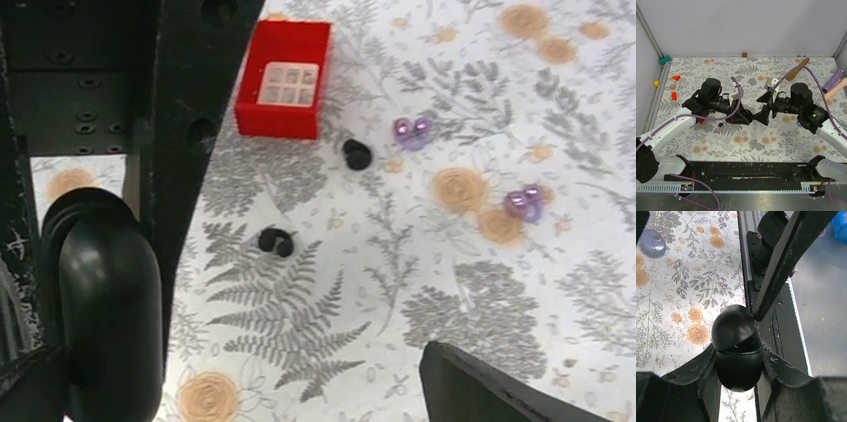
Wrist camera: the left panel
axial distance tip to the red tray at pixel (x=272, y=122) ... 32.7 centimeters
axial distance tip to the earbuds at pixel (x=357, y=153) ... 29.8 centimeters
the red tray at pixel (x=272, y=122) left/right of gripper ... right
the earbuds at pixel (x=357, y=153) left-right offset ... right by 8.4 centimeters
